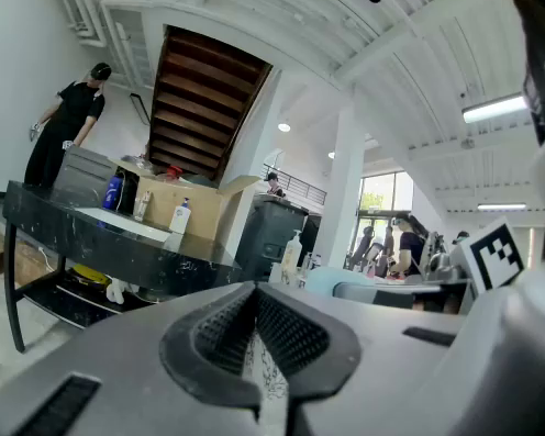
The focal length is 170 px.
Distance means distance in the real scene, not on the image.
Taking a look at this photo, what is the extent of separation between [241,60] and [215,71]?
0.353 meters

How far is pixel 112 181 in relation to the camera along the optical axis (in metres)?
0.668

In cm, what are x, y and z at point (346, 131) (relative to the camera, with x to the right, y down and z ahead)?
(86.5, -96.7, 167.5)

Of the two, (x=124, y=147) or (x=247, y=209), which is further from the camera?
(x=124, y=147)

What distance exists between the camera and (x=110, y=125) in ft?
6.727

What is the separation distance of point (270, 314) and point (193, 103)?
8.702 feet

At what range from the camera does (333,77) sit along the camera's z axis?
4.787 feet

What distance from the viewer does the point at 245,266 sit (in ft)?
4.849

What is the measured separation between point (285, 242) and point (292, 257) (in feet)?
1.587

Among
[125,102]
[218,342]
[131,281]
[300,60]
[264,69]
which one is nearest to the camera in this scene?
[218,342]

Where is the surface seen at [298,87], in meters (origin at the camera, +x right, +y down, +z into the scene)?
(0.411, -1.847, 1.950)

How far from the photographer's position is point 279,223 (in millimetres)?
1582

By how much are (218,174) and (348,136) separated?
7.264 ft

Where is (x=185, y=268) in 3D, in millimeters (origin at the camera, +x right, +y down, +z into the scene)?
(-285, 174, 499)

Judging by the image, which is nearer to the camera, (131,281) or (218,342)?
(218,342)

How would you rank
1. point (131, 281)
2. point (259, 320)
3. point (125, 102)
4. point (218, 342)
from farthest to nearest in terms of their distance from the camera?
1. point (125, 102)
2. point (131, 281)
3. point (259, 320)
4. point (218, 342)

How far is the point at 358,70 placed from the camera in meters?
1.279

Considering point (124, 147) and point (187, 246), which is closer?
point (187, 246)

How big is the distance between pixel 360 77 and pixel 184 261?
2.530m

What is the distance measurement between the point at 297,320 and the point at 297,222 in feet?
5.352

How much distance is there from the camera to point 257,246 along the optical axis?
147.9 centimetres

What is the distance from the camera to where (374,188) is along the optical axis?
14.998 feet

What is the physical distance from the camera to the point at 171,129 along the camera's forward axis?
7.095 feet
